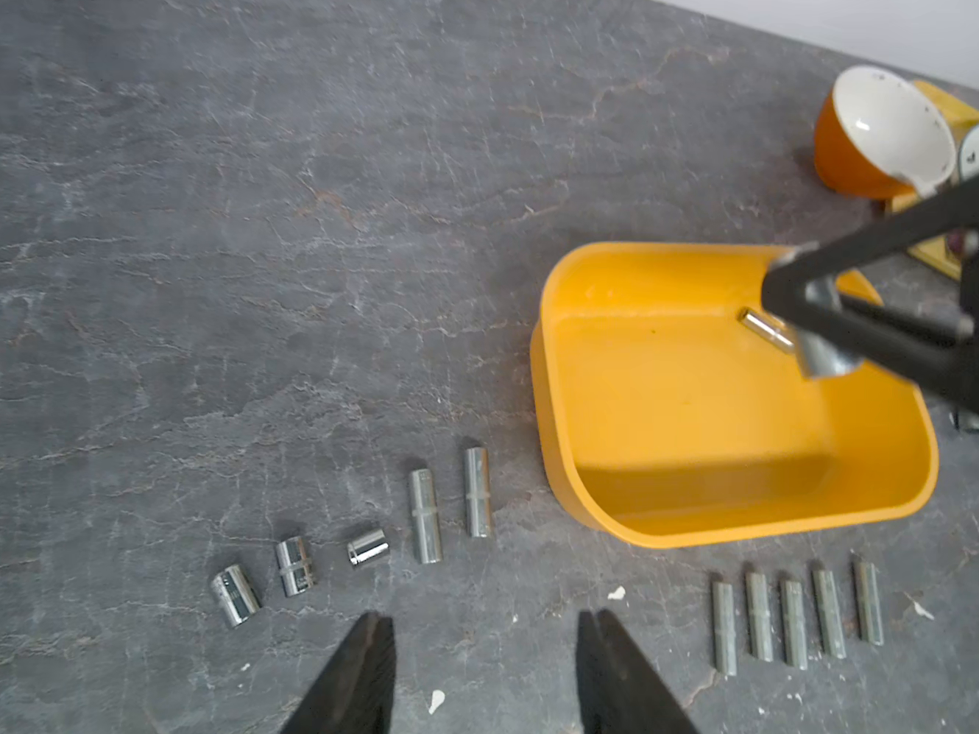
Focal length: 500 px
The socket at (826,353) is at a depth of 7.1 inches.
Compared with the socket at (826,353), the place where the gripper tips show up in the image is lower.
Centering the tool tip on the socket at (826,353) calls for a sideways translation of 4.9 inches right.
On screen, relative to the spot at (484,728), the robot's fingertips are higher.
